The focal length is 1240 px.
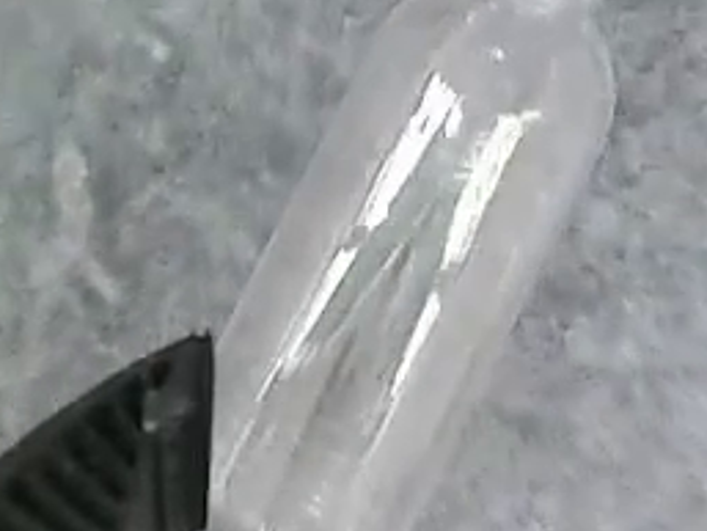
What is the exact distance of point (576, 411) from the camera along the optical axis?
248mm

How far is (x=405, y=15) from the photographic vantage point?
0.223 m

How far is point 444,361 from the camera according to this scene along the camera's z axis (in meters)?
0.237

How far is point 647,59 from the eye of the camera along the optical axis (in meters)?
0.240

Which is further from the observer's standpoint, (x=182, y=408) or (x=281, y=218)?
(x=281, y=218)

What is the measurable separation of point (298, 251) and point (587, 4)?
73 millimetres

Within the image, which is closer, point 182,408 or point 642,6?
point 182,408

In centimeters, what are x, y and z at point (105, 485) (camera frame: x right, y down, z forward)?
(-2.2, 1.9, 10.9)

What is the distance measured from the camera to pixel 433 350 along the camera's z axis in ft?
0.775

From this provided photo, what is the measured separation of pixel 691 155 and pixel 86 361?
12.4 cm

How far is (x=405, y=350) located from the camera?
235 millimetres

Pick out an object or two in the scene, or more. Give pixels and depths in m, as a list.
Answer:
- uncapped bottle (422, 246): 0.232 m

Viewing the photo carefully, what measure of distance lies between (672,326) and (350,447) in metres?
0.071

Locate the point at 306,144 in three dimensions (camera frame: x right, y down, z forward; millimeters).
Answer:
(-8, -22, 222)

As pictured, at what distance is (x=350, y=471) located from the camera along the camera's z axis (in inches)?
9.28

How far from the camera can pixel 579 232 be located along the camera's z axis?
242mm
